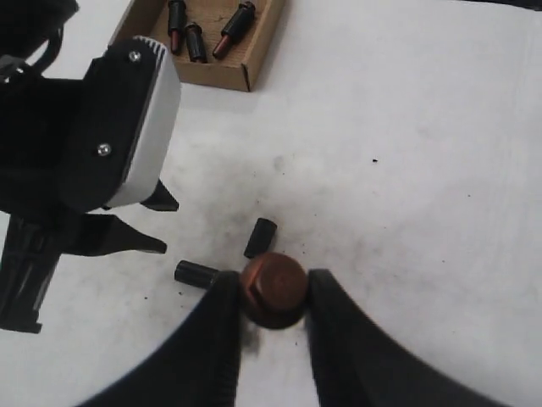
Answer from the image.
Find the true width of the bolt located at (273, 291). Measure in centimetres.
1.7 cm.
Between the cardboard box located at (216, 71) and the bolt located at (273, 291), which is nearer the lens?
The bolt.
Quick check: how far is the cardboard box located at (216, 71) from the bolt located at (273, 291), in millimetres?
336 mm.
